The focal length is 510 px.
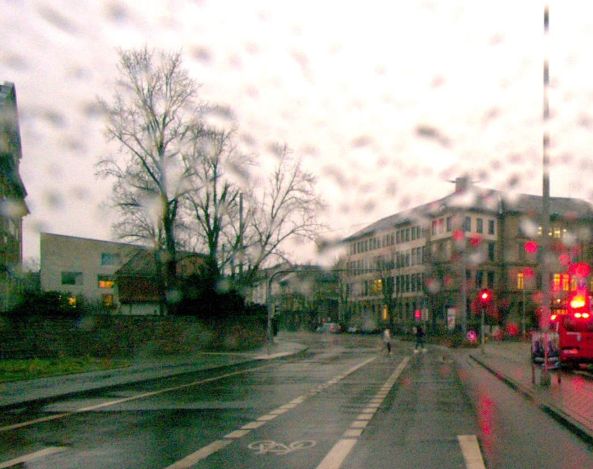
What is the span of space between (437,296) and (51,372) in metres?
55.3

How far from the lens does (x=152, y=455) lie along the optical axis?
7.40m

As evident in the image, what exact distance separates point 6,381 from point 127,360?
397 inches

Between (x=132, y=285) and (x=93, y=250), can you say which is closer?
(x=132, y=285)

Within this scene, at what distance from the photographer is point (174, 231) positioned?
141ft

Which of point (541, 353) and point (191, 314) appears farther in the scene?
point (191, 314)

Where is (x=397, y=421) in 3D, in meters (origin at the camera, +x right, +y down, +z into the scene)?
(1.79, 3.28, 8.59)

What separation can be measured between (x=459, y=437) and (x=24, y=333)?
25.3 metres

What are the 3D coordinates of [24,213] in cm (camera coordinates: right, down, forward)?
(-3087, -164, 7351)

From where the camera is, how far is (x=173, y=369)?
21580 mm

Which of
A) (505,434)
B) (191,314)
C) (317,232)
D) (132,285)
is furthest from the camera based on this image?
(132,285)

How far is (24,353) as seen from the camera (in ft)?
89.9

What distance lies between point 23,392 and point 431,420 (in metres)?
11.4

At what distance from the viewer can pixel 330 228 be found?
124 ft

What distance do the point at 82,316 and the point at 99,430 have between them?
20.7m

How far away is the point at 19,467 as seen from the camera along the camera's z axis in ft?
24.1

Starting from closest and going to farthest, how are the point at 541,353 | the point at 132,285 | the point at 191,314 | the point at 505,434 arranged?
the point at 505,434 < the point at 541,353 < the point at 191,314 < the point at 132,285

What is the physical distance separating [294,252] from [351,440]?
31709 mm

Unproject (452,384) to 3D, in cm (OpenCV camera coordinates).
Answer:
(447, 419, 1362)

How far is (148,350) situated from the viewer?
31.2 m

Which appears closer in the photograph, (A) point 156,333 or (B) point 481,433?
(B) point 481,433

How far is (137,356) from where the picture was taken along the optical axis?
3065 centimetres

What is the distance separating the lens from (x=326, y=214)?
123ft
